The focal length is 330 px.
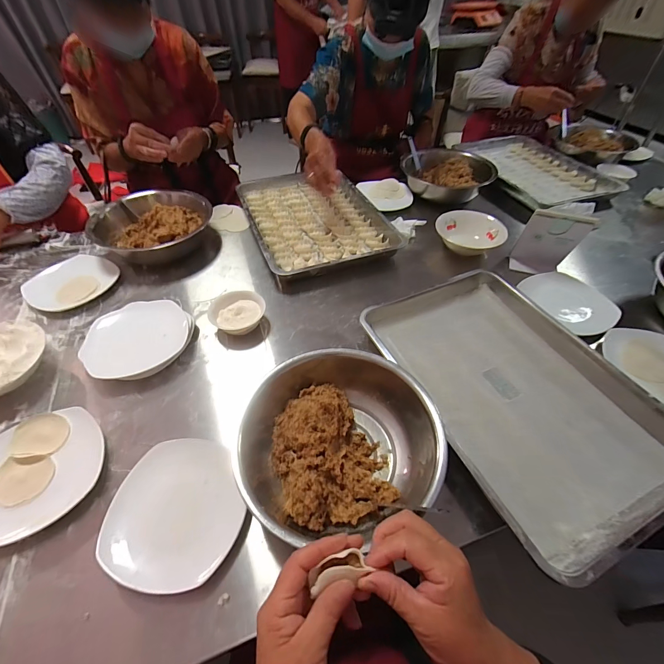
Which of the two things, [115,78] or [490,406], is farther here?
[115,78]

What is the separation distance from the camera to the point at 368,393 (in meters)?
0.566

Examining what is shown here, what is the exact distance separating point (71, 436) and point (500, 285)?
0.828m

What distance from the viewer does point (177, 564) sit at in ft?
1.334

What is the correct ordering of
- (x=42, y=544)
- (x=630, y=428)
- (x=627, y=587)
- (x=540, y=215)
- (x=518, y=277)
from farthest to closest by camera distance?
(x=627, y=587)
(x=518, y=277)
(x=540, y=215)
(x=630, y=428)
(x=42, y=544)

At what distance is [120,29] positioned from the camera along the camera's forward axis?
798mm

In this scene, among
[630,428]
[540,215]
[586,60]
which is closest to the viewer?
[630,428]

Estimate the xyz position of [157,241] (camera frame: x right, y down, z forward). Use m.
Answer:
(-0.411, -0.212, 0.783)

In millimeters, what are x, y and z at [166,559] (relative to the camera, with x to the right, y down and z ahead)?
(-203, 280, 408)

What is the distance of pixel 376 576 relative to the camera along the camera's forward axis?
26.1cm

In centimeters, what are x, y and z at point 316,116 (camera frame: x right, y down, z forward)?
(-4.5, -63.7, 98.4)

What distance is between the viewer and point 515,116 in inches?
52.92

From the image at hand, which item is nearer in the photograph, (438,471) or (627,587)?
(438,471)

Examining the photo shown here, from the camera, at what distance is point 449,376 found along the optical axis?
60.4 centimetres

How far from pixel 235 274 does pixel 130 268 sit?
254 millimetres

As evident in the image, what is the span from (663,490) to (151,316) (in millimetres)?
858

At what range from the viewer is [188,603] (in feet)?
1.284

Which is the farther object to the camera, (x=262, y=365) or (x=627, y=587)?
(x=627, y=587)

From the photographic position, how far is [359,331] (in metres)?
0.678

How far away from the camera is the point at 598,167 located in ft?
3.582

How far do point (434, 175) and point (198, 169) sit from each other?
74.9 centimetres

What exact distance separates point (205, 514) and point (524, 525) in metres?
0.425

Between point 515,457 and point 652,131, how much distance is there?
8.406 ft
